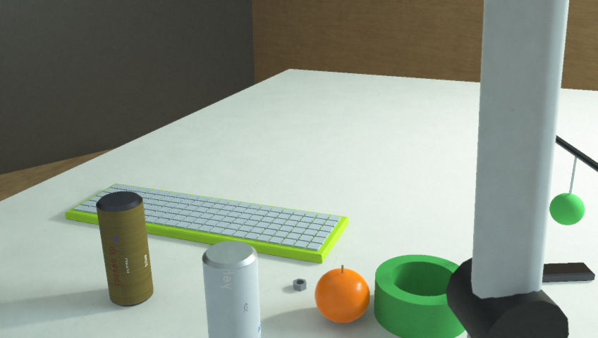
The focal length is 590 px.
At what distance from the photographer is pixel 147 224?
902mm

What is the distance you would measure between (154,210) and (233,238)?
16.6 cm

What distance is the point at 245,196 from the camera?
103.5cm

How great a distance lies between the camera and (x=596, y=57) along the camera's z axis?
2.465m

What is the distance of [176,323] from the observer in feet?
2.263

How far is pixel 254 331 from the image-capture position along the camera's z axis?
58.8 cm

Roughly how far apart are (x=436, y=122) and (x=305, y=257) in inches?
29.11

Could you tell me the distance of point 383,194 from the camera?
1.032m

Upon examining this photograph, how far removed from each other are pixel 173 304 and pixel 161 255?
0.422 ft

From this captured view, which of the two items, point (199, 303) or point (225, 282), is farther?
point (199, 303)

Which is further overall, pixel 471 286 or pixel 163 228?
pixel 163 228

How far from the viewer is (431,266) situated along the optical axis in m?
0.718

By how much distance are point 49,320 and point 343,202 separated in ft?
1.620

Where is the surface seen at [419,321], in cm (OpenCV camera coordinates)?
(13.0, 16.5, 64.2)

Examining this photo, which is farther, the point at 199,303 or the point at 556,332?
the point at 199,303

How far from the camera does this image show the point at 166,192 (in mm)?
1011

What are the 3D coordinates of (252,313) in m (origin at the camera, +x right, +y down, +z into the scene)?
(-0.046, 0.140, 0.577)

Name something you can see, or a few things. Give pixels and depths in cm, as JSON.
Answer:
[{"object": "ball", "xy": [567, 209], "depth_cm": 64.4}, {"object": "can", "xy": [125, 248], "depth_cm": 69.2}, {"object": "keyboard", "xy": [229, 222], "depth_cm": 90.1}]
